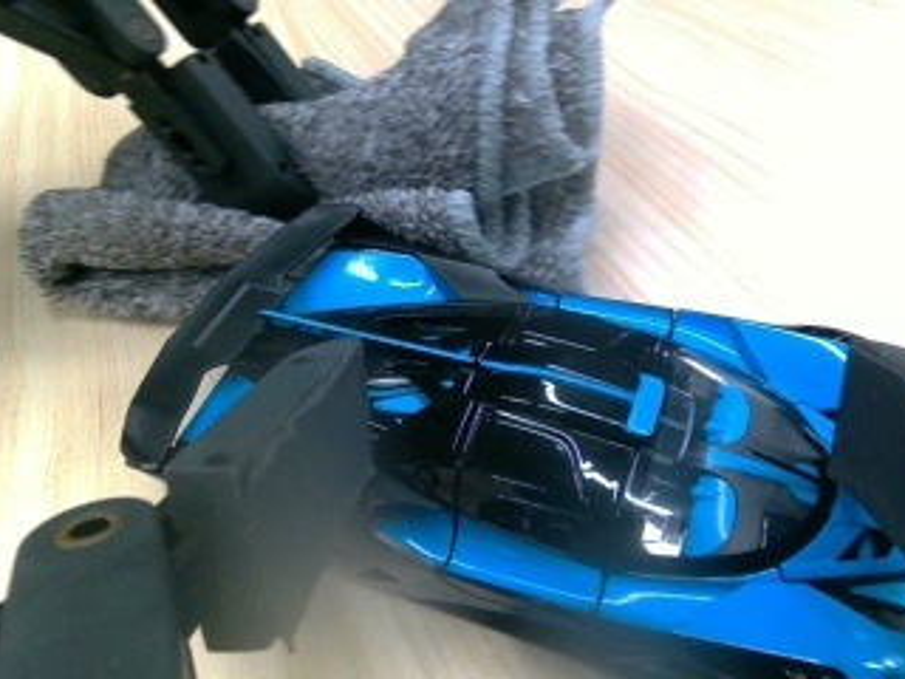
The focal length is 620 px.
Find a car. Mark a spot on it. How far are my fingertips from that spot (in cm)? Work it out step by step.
Where the fingertips would meet: pixel (596, 386), depth ~ 11.2 cm
Car: pixel (600, 493), depth ~ 9.3 cm
Ahead = object depth - fingertip depth = 9.3 - 11.2 = -1.9 cm
Right of the fingertips ~ -0.1 cm
Down from the fingertips ~ 1.5 cm
Total distance = sqrt(ahead**2 + right**2 + down**2) = sqrt((-1.9)**2 + (-0.1)**2 + 1.5**2) = 2.4 cm
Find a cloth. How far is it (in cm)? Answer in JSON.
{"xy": [451, 142], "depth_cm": 13.1}
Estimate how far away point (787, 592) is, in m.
0.09
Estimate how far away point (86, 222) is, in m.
0.15
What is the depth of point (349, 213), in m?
0.13
